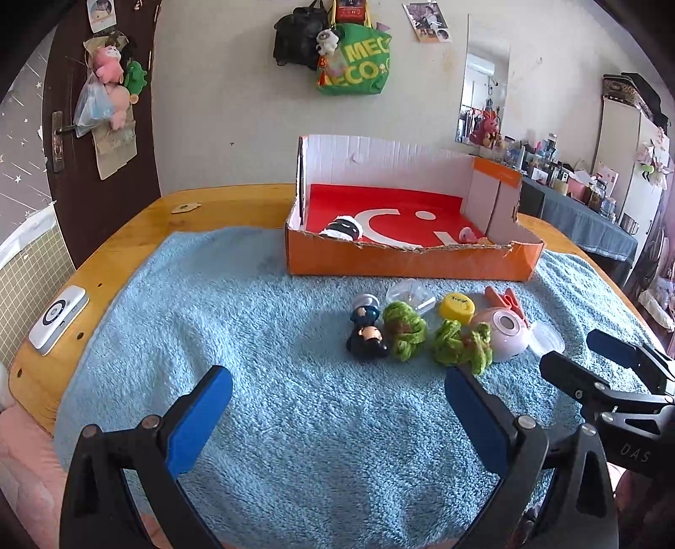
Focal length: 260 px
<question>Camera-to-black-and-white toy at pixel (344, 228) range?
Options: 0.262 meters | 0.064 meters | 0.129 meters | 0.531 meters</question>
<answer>0.262 meters</answer>
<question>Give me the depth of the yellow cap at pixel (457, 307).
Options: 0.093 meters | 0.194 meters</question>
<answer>0.194 meters</answer>
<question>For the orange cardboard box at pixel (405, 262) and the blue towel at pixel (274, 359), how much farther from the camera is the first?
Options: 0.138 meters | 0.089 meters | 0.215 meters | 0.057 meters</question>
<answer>0.057 meters</answer>
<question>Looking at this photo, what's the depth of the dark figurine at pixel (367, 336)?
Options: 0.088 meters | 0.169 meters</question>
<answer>0.169 meters</answer>
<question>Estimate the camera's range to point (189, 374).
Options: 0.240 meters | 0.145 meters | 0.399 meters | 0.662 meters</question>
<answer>0.145 meters</answer>
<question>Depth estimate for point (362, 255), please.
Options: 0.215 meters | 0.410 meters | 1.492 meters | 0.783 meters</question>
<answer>0.215 meters</answer>
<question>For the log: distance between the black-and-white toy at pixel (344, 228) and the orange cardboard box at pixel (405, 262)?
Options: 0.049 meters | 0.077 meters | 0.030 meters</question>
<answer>0.077 meters</answer>
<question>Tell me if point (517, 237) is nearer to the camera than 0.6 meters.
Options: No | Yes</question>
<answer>Yes</answer>
